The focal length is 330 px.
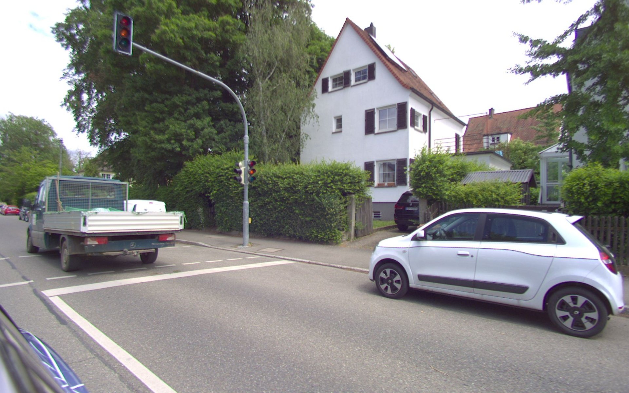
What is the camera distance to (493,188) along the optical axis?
30.1ft

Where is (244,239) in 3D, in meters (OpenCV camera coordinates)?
(-2.80, 1.85, 14.09)

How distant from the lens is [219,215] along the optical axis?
16.2 m

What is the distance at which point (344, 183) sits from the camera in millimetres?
11950

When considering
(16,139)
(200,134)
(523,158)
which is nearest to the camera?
(200,134)

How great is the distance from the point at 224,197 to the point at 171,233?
9237mm

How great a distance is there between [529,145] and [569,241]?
29.7 meters

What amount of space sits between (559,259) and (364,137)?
1461cm

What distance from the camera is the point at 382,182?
17793 mm

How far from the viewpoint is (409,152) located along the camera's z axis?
652 inches

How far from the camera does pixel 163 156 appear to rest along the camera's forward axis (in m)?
17.6

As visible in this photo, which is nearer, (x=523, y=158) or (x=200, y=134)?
(x=200, y=134)

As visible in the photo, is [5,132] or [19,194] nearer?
[19,194]

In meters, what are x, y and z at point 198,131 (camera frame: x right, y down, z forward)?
(-6.17, -3.44, 18.08)

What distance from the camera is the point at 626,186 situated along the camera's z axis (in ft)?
22.7

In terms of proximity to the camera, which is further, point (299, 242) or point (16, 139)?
point (16, 139)

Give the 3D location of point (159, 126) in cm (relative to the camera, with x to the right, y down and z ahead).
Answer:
(-797, -352, 1729)

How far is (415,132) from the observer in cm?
1711

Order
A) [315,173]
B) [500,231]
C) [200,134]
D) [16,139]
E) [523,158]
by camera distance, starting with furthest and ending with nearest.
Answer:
[16,139] > [523,158] > [200,134] > [315,173] > [500,231]

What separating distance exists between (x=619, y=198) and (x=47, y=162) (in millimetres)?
87242

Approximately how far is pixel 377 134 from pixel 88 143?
27.4m

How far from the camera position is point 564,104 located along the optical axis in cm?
1023

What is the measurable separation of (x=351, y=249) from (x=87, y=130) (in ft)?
84.6
